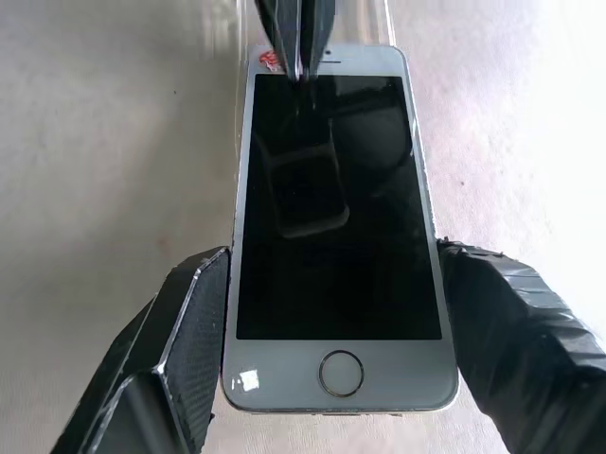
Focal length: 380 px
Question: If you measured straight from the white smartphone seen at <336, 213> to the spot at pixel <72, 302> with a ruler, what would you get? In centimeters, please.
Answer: 8.1 centimeters

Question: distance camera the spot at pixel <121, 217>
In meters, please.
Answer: 0.117 meters

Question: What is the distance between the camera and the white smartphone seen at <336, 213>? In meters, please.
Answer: 0.102 meters

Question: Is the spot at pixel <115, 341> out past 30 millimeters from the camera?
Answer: yes

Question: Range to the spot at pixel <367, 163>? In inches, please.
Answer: 4.3 inches

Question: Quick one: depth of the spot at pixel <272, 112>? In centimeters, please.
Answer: 11.5 centimeters

